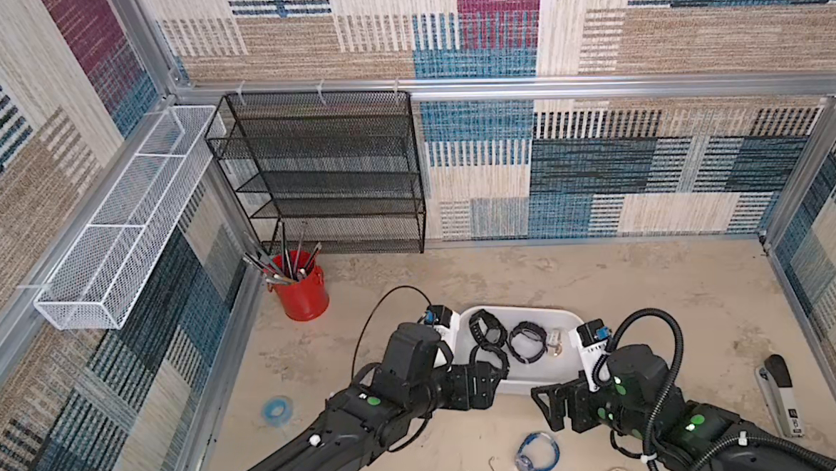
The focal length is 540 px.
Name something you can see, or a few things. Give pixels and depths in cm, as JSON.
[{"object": "translucent blue plastic watch", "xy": [538, 454], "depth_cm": 92.0}, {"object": "red metal pen cup", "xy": [305, 297], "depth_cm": 110.2}, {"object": "grey black stapler", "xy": [775, 376], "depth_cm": 96.5}, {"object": "pens in red cup", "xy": [289, 272], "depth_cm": 107.0}]
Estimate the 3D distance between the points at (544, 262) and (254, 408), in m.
0.650
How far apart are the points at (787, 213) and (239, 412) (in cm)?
120.0
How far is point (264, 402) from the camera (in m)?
0.973
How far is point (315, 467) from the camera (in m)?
0.519
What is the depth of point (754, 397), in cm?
98.6
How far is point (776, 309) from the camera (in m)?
1.125
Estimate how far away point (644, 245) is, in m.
1.234
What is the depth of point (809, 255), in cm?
113.6
